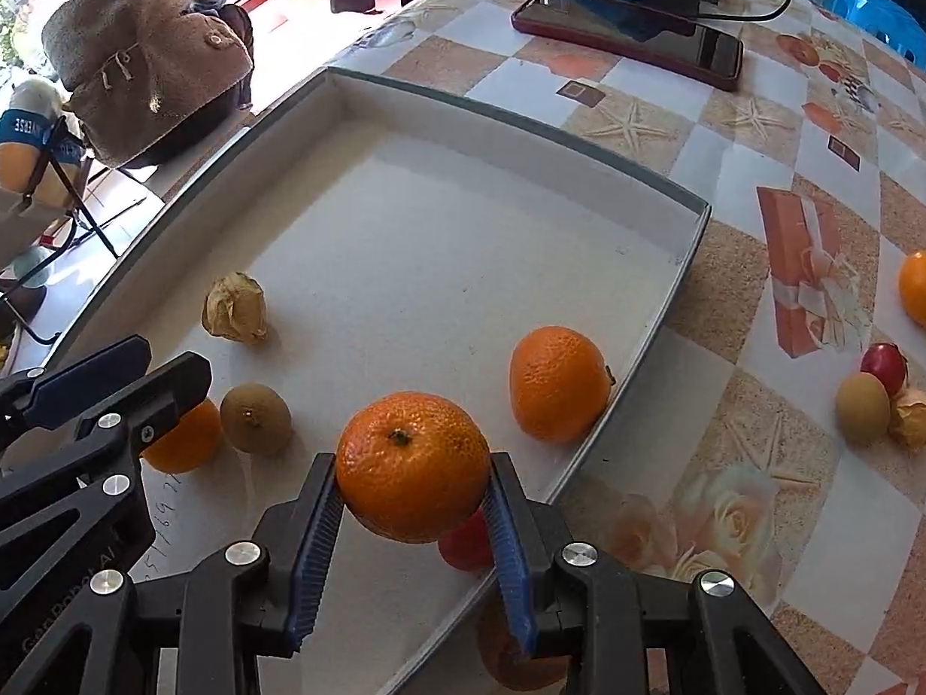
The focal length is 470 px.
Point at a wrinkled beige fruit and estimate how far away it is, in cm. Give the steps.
Location: (235, 306)
Endpoints: (229, 339), (247, 276)
Apparent size = sqrt((247 - 229)**2 + (339 - 276)**2) = 66 px
True size ~ 2.6 cm
Distance = focal length * true size / apparent size = 470 * 2.6 / 66 = 18.5 cm
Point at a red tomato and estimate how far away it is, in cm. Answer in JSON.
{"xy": [465, 547], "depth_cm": 12.8}
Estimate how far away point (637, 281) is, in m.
0.17
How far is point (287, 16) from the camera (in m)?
1.44
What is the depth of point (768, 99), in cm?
19.6
